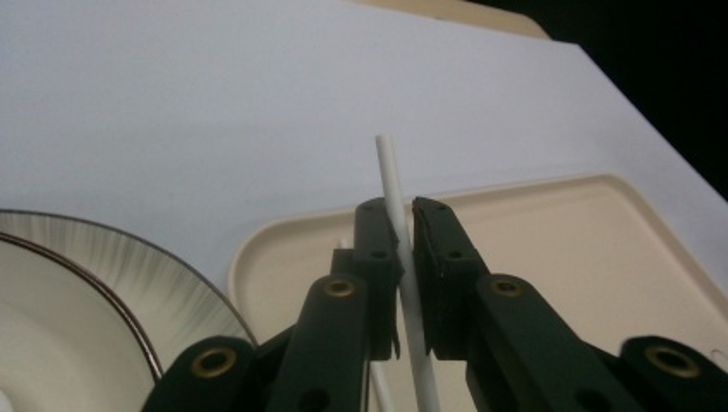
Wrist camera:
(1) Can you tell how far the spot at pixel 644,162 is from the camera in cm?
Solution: 43.2 centimetres
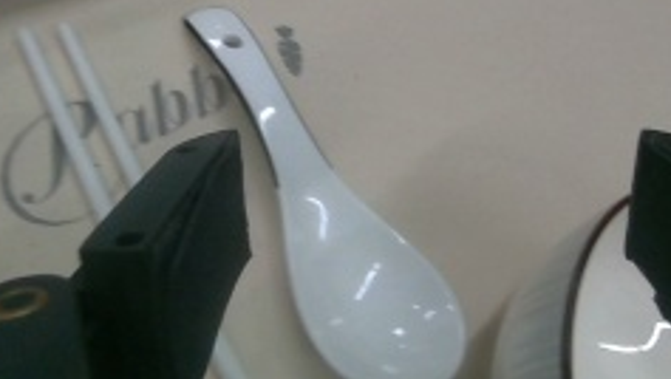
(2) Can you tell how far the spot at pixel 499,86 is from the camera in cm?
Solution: 24.1 centimetres
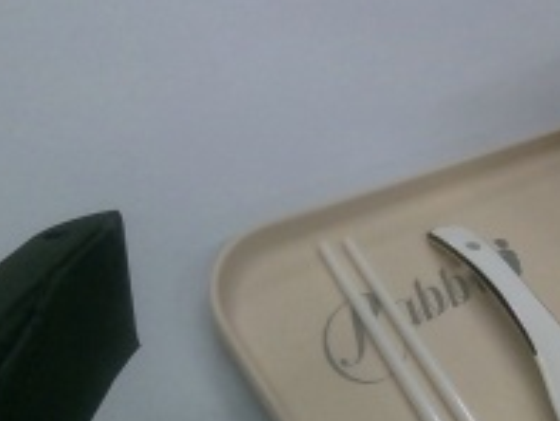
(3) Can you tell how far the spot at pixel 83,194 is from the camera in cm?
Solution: 24.3 centimetres
